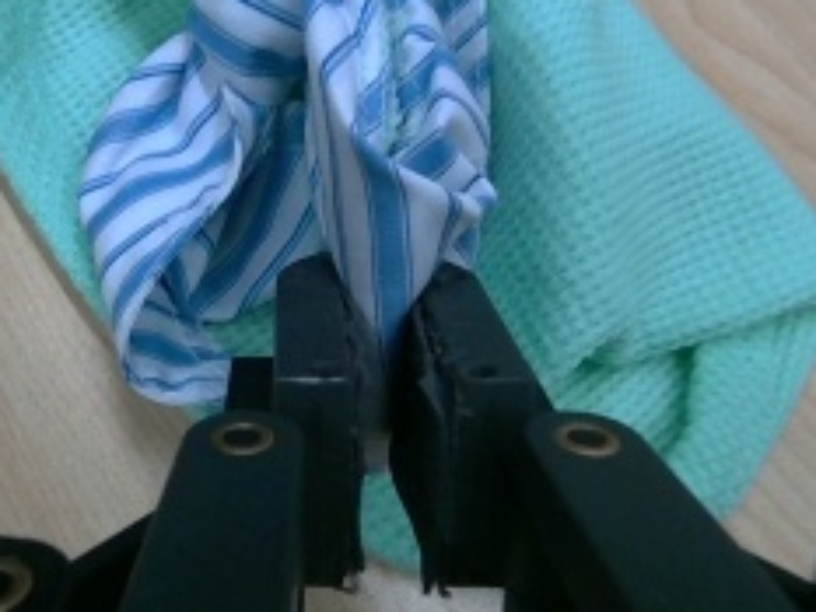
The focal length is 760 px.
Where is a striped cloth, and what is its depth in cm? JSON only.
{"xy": [288, 141], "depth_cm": 10.6}
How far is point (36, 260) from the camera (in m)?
0.13
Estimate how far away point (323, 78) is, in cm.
8.8
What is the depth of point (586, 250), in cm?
12.4
